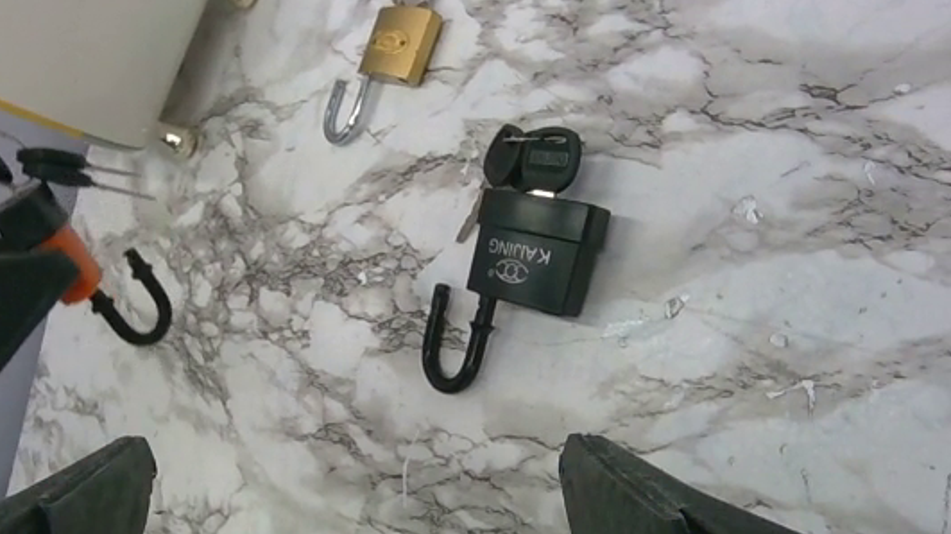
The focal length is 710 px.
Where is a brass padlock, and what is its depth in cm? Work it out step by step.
Position in the image: (407, 31)
Edge pixels: (389, 81), (414, 6)
Size in the image = √((414 - 389)² + (81 - 6)²) = 79 px
Actual size ≈ 4.3 cm
Distance = focal length · actual size / size in the image = 710 · 4.3 / 79 = 38.6 cm
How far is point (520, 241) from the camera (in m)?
0.304
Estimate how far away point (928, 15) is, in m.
0.237
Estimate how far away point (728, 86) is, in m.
0.280
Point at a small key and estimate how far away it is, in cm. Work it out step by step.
Position in the image: (550, 153)
Edge pixels: (542, 190), (556, 127)
Size in the image = √((556 - 542)² + (190 - 127)²) = 65 px
Actual size ≈ 2.7 cm
Distance = focal length · actual size / size in the image = 710 · 2.7 / 65 = 29.5 cm
